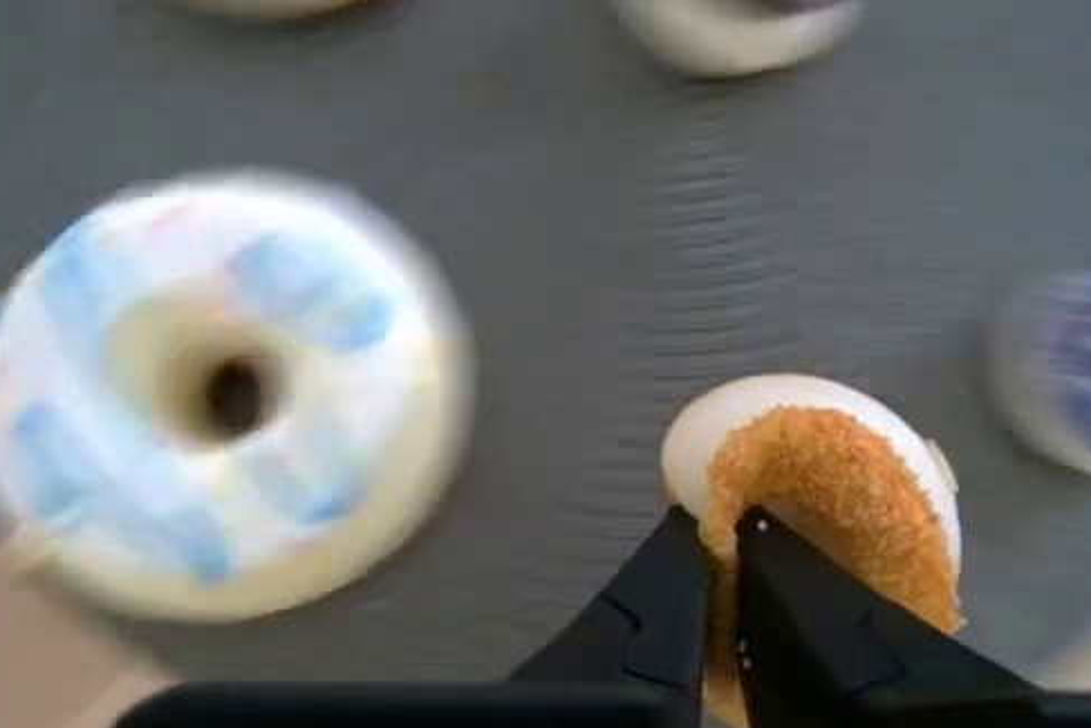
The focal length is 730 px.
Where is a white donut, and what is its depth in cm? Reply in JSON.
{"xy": [715, 36], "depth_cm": 18.9}
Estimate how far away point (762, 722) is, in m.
0.078
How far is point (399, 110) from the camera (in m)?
0.181
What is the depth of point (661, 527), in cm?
9.4
